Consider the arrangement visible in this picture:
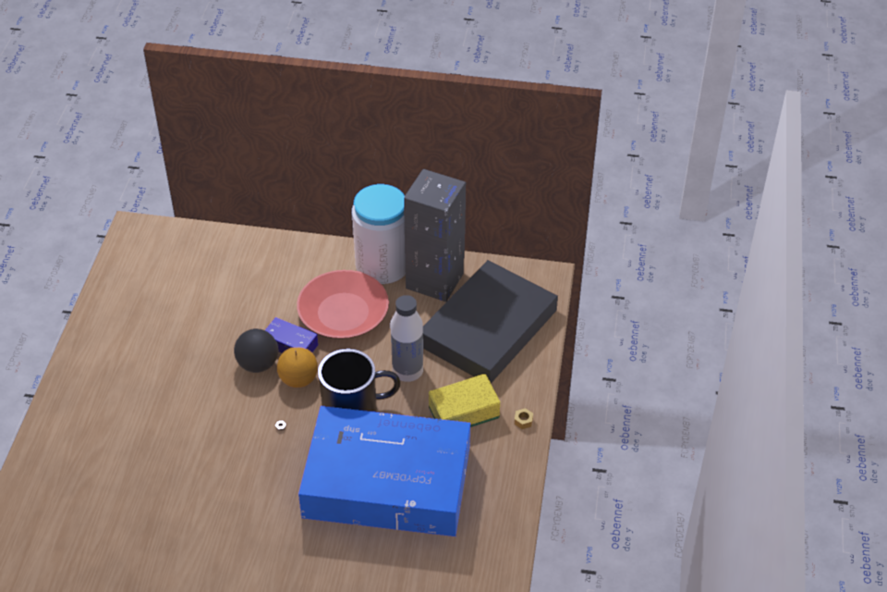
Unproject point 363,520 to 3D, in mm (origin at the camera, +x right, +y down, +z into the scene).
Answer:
(-110, 309, 2002)

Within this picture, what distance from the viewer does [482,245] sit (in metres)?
2.72

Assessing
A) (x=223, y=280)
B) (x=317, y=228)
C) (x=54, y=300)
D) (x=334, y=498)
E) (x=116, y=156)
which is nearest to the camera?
(x=334, y=498)

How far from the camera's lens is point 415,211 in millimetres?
2179

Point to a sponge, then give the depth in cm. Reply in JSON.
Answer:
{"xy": [466, 401], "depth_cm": 211.3}

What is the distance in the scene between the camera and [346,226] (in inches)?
107.94

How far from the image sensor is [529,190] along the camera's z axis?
259.9cm

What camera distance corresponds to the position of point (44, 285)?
3423 mm

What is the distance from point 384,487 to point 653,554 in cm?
109.8

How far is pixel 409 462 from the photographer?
2014mm

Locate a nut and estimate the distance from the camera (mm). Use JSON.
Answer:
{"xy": [525, 414], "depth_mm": 2137}

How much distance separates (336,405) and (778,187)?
2.273ft

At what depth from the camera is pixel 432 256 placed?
2.23 meters

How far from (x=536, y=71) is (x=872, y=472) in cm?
148.5

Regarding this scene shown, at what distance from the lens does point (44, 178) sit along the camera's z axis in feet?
12.05

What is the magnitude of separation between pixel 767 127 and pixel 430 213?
188.9 centimetres

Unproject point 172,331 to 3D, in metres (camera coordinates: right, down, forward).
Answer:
(-0.421, 0.055, 2.254)

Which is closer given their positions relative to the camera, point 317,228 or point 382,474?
point 382,474

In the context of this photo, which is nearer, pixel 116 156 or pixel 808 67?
pixel 116 156
